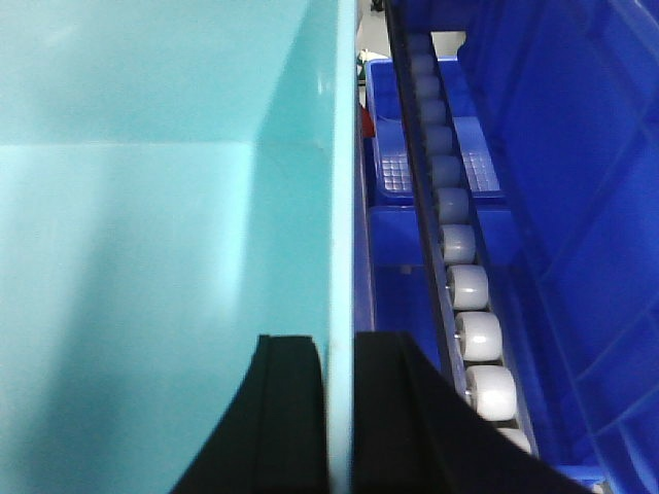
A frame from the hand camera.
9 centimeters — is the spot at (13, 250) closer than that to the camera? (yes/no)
No

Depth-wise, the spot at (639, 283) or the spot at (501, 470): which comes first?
I'd say the spot at (501, 470).

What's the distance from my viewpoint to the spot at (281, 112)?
Roughly 22.5 centimeters.

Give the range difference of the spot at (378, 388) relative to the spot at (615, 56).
Looks like -16.8 centimeters.

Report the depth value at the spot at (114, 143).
It's roughly 22.6 centimeters from the lens.

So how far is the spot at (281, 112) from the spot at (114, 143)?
My estimate is 7.5 centimeters.

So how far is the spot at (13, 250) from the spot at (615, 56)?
roughly 29.5 centimeters

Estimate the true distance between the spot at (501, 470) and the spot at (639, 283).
Approximately 21.9 centimeters.

